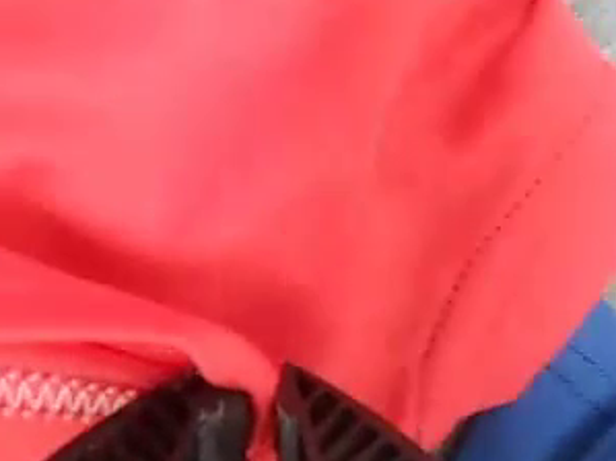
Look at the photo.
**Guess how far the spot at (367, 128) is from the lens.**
15.6cm.

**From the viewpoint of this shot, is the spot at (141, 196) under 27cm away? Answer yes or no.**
Yes.

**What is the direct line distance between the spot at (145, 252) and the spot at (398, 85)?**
5.1cm.

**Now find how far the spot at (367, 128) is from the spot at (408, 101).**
0.9cm.

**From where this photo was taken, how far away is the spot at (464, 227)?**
16.5cm.

